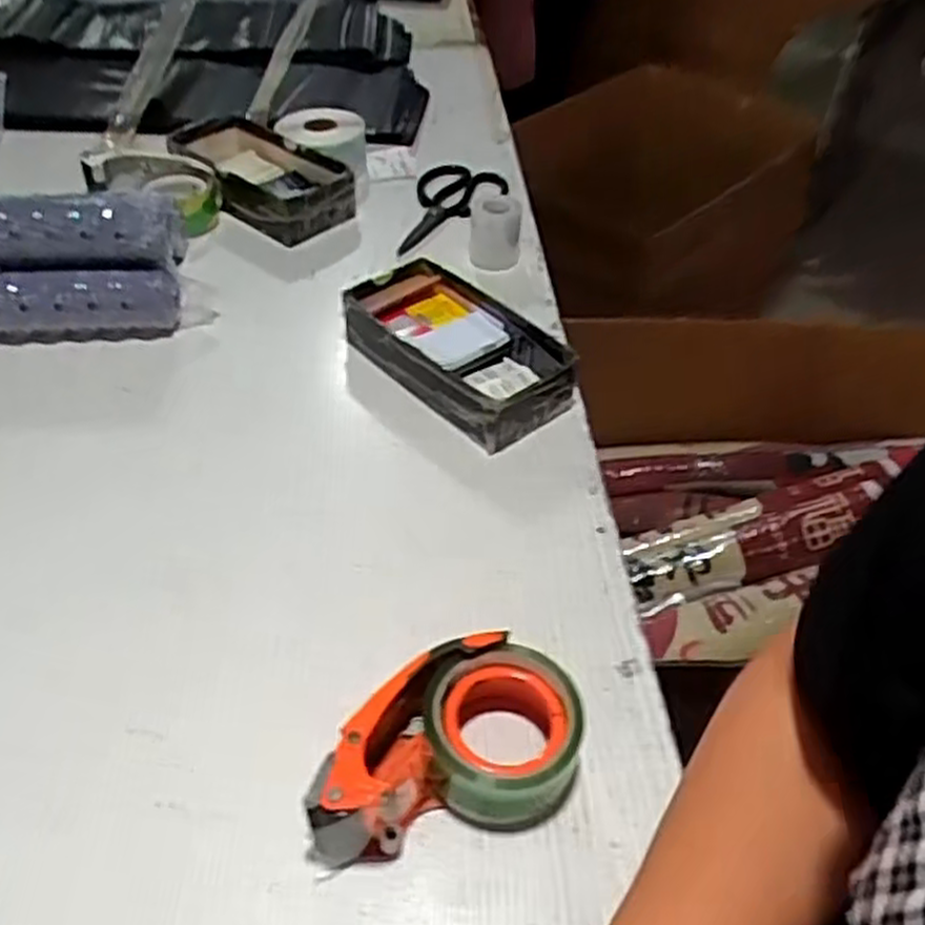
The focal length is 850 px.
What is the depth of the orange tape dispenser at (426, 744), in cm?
49.6
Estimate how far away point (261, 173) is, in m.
0.934
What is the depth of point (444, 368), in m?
0.740
